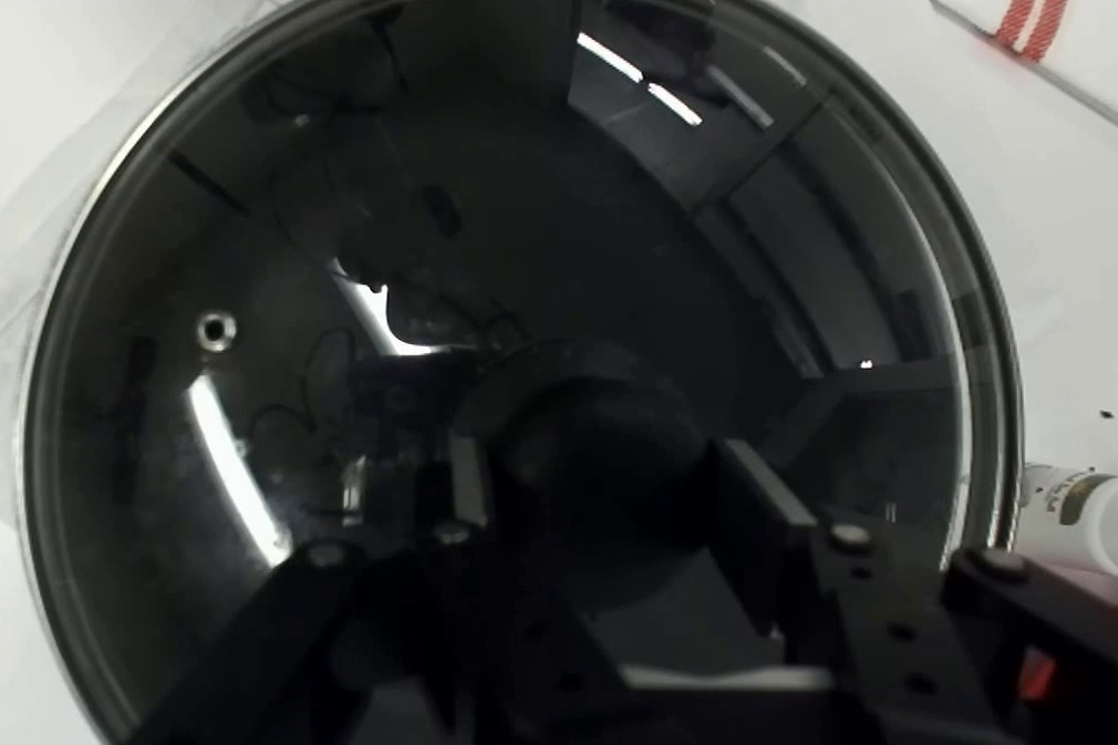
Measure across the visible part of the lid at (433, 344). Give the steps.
Real span: about 24.4 cm
Edges: (27, 392), (993, 279)
Apparent span = sqrt((993 - 27)^2 + (392 - 279)^2) = 973 px
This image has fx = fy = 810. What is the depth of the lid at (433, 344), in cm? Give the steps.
Distance from the camera = focal length * real span / apparent span = 810 * 24.4 / 973 = 20.3 cm
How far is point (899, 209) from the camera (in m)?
0.214
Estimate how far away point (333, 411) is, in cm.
20.4
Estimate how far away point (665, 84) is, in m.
0.209
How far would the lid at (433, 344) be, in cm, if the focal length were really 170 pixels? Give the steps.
Distance from the camera = focal length * real span / apparent span = 170 * 24.4 / 973 = 4.3 cm
